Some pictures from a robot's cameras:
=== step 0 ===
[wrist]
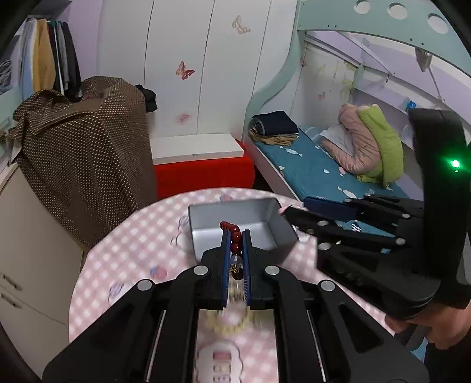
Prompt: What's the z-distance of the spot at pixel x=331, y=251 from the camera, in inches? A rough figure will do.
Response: 4 inches, roughly.

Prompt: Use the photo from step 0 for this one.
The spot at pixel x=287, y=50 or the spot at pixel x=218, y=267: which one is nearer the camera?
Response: The spot at pixel x=218, y=267 sits closer.

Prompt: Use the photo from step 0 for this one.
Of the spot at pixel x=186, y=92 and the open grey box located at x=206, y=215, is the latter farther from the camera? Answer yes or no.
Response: no

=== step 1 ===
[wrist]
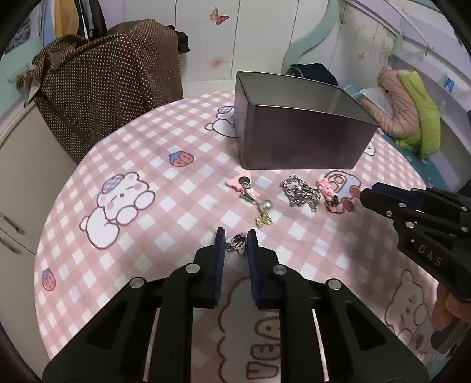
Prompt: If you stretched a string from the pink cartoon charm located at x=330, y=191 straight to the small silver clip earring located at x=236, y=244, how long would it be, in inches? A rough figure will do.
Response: Just about 4 inches.

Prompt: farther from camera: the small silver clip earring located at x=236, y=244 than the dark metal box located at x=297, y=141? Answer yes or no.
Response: no

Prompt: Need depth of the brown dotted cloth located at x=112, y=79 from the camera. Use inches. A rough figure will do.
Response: Its depth is about 15 inches.

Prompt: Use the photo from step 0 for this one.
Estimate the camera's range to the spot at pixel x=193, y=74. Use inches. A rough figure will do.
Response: It's about 40 inches away.

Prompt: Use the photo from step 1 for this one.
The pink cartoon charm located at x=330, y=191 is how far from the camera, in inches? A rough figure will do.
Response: Its depth is about 6 inches.

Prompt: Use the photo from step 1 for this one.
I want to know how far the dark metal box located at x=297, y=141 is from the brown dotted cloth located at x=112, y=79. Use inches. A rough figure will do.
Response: The distance is about 22 inches.

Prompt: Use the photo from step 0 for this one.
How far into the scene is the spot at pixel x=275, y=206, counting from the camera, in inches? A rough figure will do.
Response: 12 inches or so.

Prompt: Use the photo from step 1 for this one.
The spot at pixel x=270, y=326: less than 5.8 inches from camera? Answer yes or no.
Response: yes

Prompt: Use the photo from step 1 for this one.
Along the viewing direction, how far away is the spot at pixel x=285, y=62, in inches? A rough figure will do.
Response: Approximately 41 inches.

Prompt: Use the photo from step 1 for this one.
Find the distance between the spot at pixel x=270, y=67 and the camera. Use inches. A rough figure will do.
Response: Looks like 43 inches.

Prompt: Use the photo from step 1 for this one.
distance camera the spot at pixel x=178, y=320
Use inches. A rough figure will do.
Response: 2 inches, roughly.

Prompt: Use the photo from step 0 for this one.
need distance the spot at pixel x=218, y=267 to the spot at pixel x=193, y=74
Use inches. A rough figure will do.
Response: Around 50 inches.

